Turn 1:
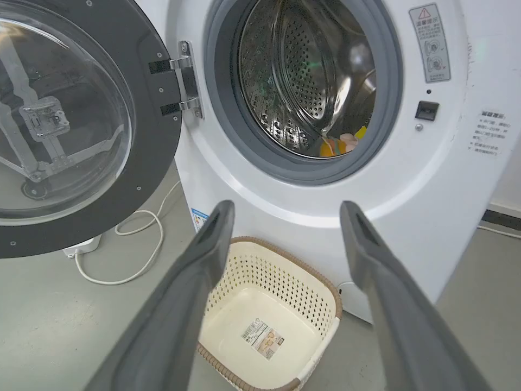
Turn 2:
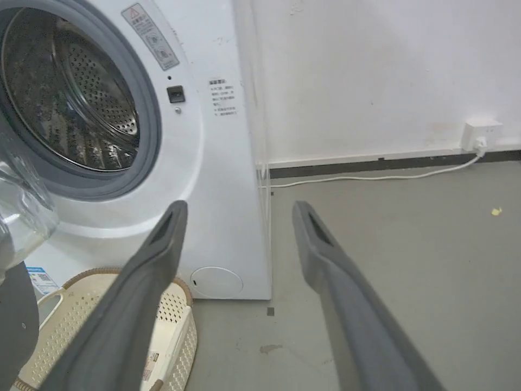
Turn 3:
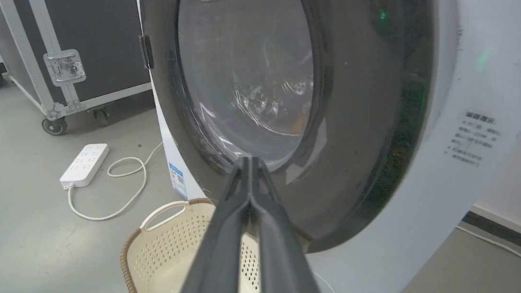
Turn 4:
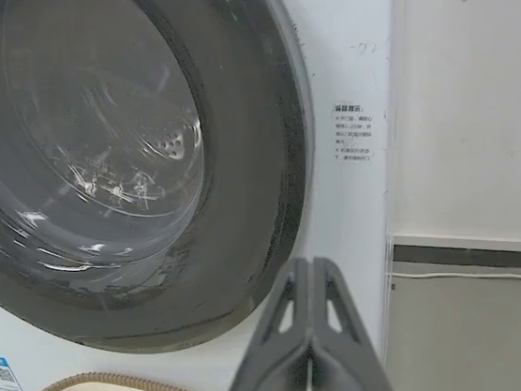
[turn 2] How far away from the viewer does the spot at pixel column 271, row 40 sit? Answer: 76.8 centimeters
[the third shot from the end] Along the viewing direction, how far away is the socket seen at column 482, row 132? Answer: 88.5 centimeters
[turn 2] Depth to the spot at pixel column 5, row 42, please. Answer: 36.2 centimeters
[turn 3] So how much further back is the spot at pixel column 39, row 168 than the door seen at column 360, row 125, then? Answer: 60.5 centimeters
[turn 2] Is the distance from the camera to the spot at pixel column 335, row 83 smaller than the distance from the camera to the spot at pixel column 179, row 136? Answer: no
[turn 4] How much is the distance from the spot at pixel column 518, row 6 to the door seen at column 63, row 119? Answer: 72.1 centimeters
